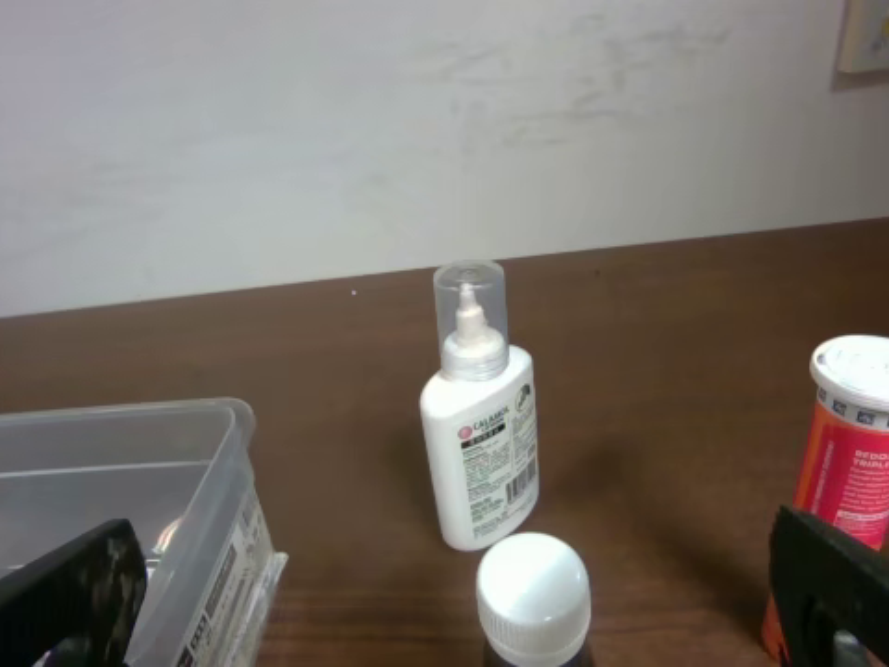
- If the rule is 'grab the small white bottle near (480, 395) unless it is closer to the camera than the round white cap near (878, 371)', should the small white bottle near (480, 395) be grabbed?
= yes
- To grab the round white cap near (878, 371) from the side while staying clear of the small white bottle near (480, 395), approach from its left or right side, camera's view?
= right
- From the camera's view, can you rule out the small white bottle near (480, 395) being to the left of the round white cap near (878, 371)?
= no
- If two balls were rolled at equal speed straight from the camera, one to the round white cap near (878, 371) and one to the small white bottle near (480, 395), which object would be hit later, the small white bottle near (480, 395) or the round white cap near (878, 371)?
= the small white bottle
